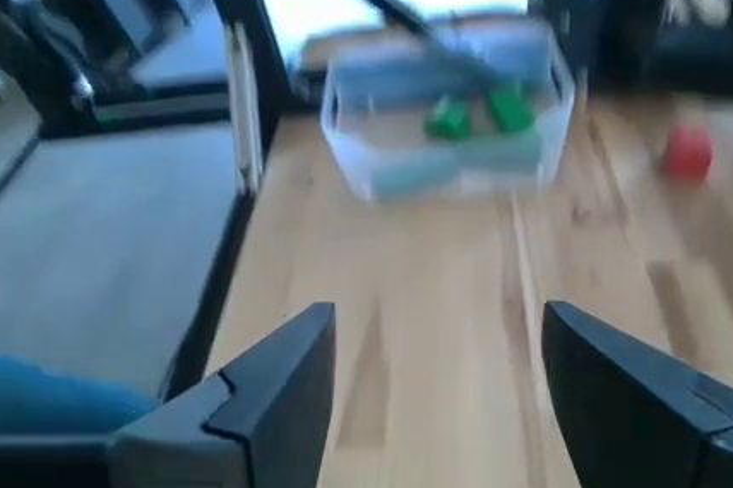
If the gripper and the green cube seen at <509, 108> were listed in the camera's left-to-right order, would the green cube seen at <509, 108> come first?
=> no
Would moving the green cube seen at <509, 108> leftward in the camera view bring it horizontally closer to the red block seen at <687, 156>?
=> no
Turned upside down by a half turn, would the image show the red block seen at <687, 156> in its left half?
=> yes
